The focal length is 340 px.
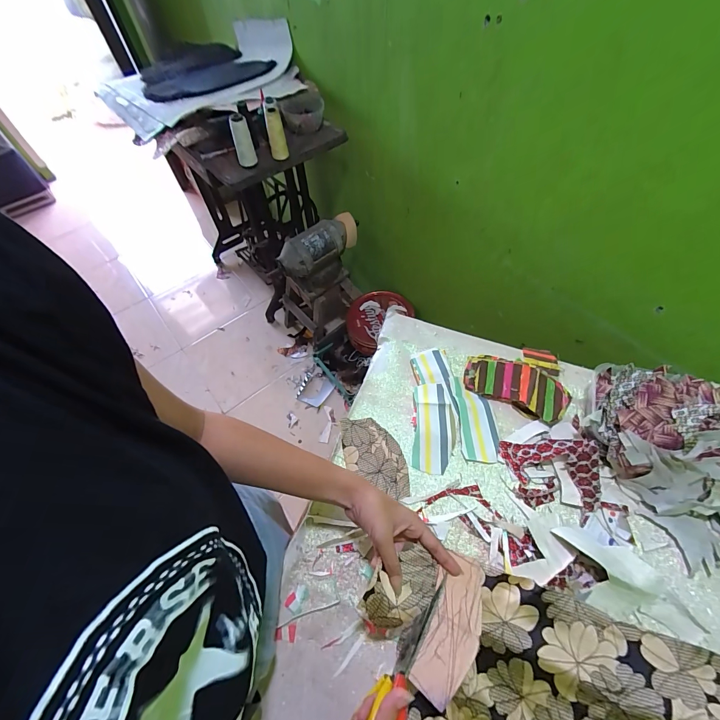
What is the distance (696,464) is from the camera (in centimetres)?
40.2

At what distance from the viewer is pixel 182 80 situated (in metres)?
1.060

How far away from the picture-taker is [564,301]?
0.796 meters

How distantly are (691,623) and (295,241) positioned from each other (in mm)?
1119

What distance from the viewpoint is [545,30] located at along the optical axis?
0.602 m

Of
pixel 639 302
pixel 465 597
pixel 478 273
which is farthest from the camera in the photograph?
pixel 478 273

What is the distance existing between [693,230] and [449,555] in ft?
1.996

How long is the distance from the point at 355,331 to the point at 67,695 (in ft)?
4.024

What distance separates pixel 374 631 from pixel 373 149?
1.161 meters

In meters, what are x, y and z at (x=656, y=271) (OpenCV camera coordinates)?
(0.521, -0.155, 0.603)

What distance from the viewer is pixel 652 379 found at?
0.453m

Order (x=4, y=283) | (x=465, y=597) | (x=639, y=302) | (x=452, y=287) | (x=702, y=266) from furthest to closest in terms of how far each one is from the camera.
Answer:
(x=452, y=287)
(x=639, y=302)
(x=702, y=266)
(x=465, y=597)
(x=4, y=283)

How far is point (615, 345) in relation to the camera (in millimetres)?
740

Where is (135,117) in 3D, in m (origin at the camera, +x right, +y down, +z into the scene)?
(-0.645, -0.699, 0.988)

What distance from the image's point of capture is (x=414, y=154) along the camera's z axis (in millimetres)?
983

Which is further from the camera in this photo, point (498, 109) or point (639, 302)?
point (498, 109)

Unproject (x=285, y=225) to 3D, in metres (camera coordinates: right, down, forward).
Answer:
(-0.311, -0.562, 1.431)

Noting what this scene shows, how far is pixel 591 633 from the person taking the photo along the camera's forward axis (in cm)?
37.1

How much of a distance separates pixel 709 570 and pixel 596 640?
168 millimetres

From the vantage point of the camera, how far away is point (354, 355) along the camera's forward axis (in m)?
1.358

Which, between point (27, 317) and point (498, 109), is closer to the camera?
point (27, 317)

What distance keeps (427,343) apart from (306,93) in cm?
87.3

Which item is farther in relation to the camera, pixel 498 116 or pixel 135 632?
pixel 498 116
